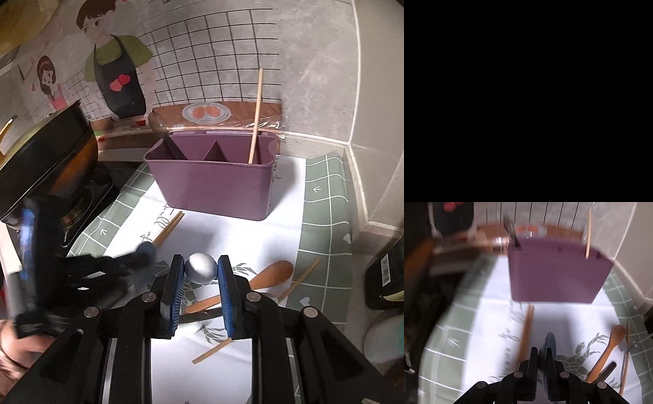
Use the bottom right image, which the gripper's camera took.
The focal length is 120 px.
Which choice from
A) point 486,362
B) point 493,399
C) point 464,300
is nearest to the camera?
point 493,399

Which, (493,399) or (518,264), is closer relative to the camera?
(493,399)

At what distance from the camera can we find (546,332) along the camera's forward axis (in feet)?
0.634

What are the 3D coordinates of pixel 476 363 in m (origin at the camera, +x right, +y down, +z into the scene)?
(-0.077, 0.084, 0.148)

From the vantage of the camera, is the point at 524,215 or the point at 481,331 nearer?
the point at 481,331

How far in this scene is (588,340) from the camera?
0.606ft

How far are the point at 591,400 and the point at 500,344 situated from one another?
0.486ft

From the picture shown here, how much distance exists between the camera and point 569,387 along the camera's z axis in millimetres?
59

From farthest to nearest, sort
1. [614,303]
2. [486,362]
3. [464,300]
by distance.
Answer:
[614,303] → [464,300] → [486,362]

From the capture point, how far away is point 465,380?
0.127 metres

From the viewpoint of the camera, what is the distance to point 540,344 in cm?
17.8

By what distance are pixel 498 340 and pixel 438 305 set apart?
0.167 meters

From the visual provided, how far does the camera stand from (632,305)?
0.232 m

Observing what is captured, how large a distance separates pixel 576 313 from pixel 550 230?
25.0 cm

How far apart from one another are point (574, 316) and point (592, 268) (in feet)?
0.318

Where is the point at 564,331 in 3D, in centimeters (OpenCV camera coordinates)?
(6.2, 4.8, 19.6)

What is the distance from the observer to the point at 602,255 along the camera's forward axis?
20.4 centimetres

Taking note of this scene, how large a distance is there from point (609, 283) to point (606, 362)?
238 millimetres

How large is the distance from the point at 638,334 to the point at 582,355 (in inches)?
6.61

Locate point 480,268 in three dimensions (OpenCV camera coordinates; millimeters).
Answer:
(-127, -95, 300)

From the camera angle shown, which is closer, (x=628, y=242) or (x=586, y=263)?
(x=586, y=263)

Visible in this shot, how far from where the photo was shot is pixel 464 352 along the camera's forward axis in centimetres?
15.5

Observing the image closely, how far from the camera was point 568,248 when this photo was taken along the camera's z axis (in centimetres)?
22.7
